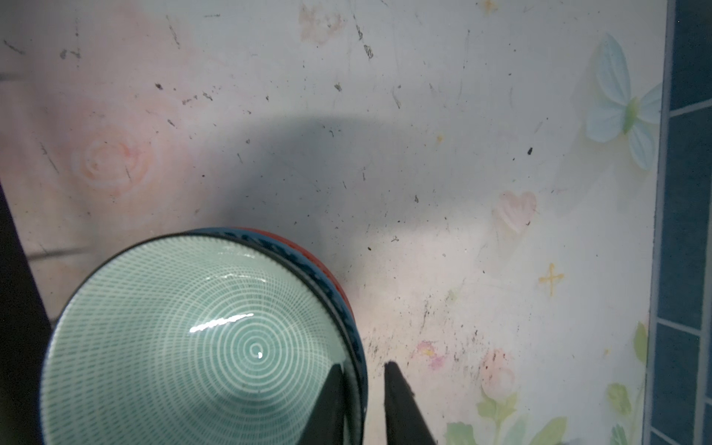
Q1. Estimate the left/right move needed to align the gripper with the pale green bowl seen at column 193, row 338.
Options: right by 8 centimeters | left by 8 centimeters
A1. left by 8 centimeters

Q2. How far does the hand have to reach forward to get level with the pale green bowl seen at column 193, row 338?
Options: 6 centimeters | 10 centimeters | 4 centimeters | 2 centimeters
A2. 2 centimeters

